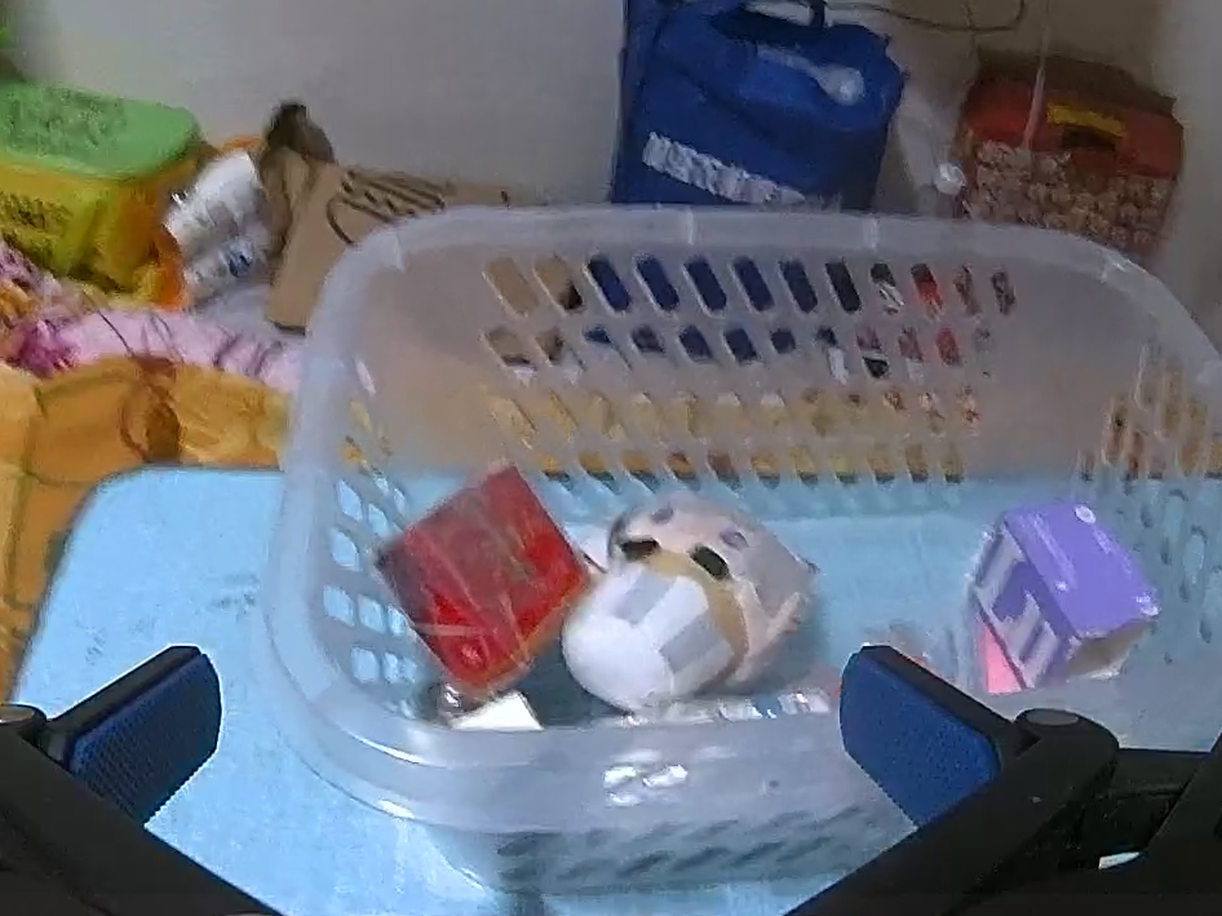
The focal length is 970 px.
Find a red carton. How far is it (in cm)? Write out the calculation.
Pixel: (481, 578)
Edges: (437, 508), (540, 653)
Size in pixels = √((540 - 437)² + (653 - 508)²) = 178 px
Physical size ≈ 4.9 cm
Depth = focal length × physical size / size in pixels = 970 × 4.9 / 178 = 26.7 cm
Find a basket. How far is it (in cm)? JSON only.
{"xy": [876, 385], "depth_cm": 34.0}
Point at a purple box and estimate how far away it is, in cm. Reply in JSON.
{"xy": [1062, 594], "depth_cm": 25.5}
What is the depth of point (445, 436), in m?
0.333
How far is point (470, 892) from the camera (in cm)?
27.0
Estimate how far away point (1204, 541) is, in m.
0.253
